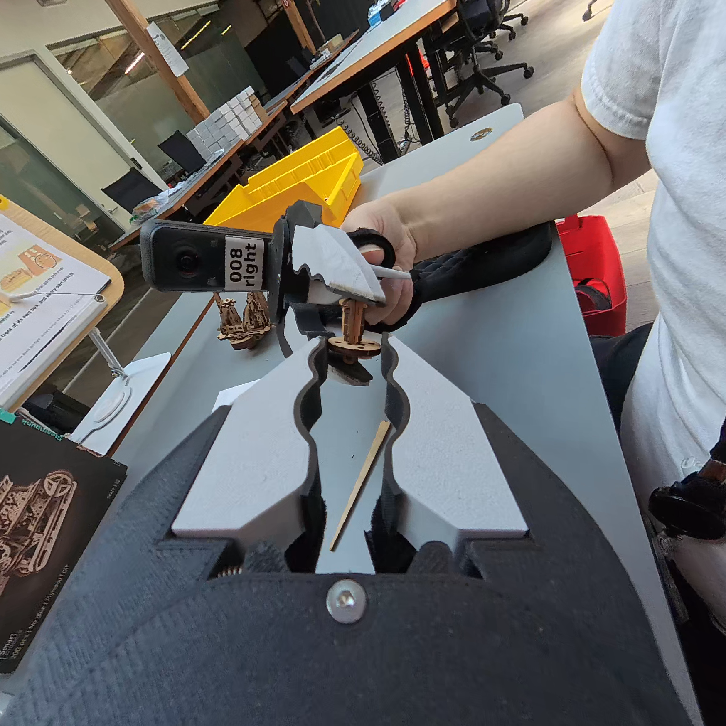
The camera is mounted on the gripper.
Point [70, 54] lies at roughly 4.08 m from the camera.
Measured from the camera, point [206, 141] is 2.91 m away.
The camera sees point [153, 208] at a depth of 2.27 m.
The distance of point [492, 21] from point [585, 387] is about 3.18 m.
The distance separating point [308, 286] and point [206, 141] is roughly 3.53 m.
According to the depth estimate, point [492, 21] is 2.30 m from the camera.
